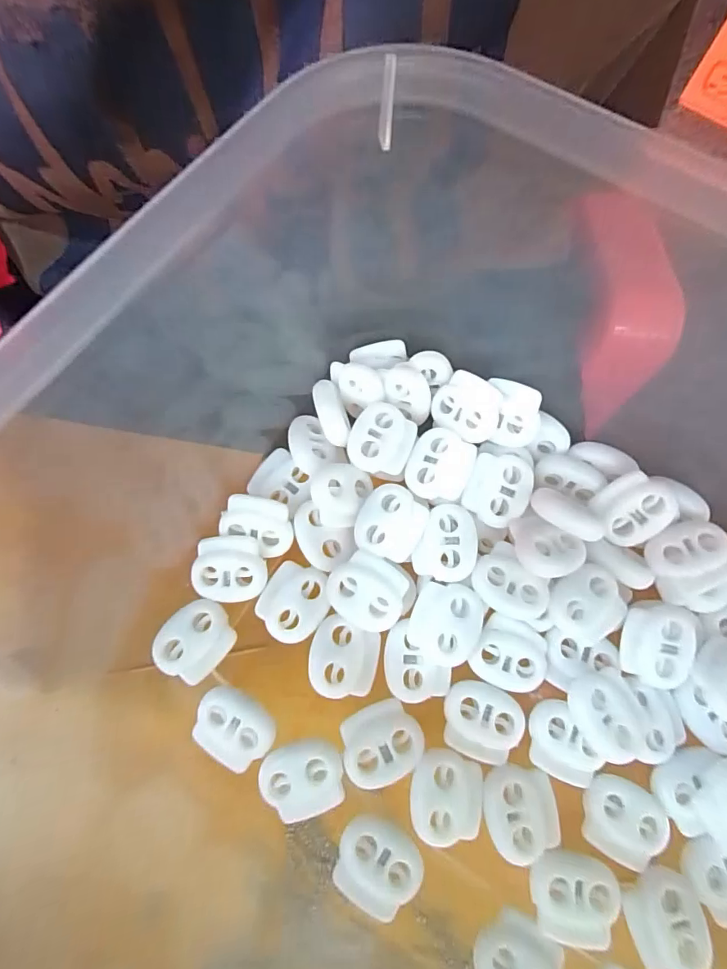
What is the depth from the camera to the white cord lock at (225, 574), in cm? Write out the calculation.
Opposite edges: (190, 570), (267, 570)
Actual size across the line of sight ≈ 2.2 cm
Apparent size = 267 − 190 = 77 px
Focal length ≈ 470 px
Distance from the camera = focal length × actual size / apparent size = 470 × 2.2 / 77 = 13.4 cm
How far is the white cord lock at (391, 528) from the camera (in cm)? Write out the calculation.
Opposite edges: (403, 487), (376, 556)
Actual size across the line of sight ≈ 2.1 cm
Apparent size = √((403 − 376)² + (556 − 487)²) = 74 px
Distance from the camera = focal length × actual size / apparent size = 470 × 2.1 / 74 = 13.3 cm
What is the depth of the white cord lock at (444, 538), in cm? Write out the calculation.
Opposite edges: (446, 503), (446, 583)
Actual size across the line of sight ≈ 2.3 cm
Apparent size = 583 − 503 = 80 px
Distance from the camera = focal length × actual size / apparent size = 470 × 2.3 / 80 = 13.5 cm
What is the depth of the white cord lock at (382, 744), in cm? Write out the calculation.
Opposite edges: (382, 700), (382, 788)
Actual size across the line of sight ≈ 2.3 cm
Apparent size = 788 − 700 = 88 px
Distance from the camera = focal length × actual size / apparent size = 470 × 2.3 / 88 = 12.3 cm
